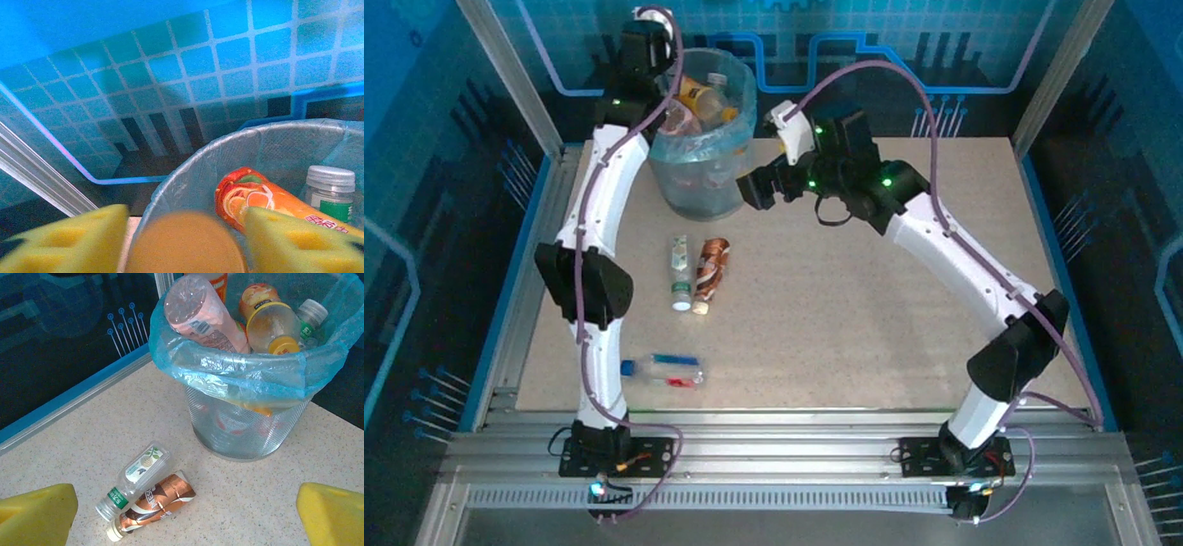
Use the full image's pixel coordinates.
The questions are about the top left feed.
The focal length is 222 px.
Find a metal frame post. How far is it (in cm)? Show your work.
Location: (35, 176)
Endpoints: (28, 188), (48, 165)
Span in pixels = sqrt((48 - 28)^2 + (188 - 165)^2) = 30 px
Actual span: about 5.4 cm
Distance from the camera = focal length * actual span / span in pixels = 222 * 5.4 / 30 = 40.0 cm
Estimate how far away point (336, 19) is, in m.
0.190
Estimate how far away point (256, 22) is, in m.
0.201
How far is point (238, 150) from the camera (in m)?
0.243
